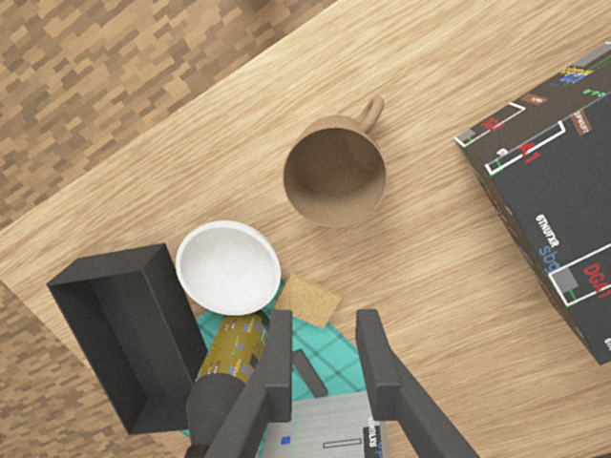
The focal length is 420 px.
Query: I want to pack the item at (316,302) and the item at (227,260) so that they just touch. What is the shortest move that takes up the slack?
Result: 2 cm
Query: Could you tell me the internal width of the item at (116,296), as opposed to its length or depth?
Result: 11 cm
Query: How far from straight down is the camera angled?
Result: 25 degrees
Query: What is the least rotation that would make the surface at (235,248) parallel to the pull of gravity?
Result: 90 degrees
